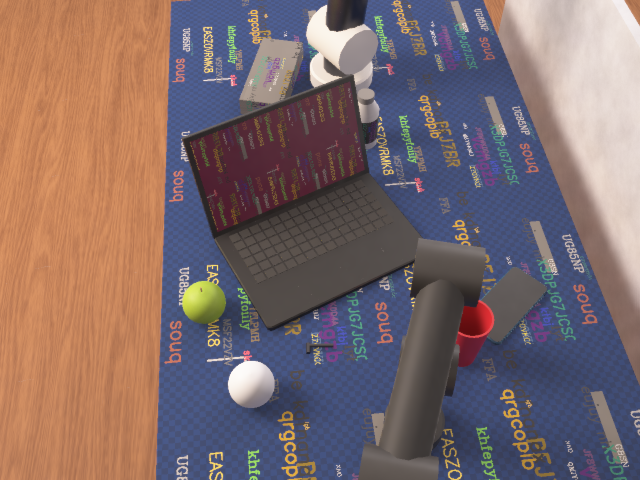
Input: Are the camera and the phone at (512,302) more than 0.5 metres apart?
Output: yes
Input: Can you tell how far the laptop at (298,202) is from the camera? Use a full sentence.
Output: The range from the camera to the laptop at (298,202) is 1.31 metres.
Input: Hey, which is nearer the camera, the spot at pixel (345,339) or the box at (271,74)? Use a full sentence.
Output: Comparing the spot at pixel (345,339) with the box at (271,74), the nearer to the camera is the spot at pixel (345,339).
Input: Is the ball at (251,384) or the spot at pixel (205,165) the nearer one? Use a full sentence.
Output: Weighing the ball at (251,384) against the spot at pixel (205,165) for camera distance, the nearer is the ball at (251,384).
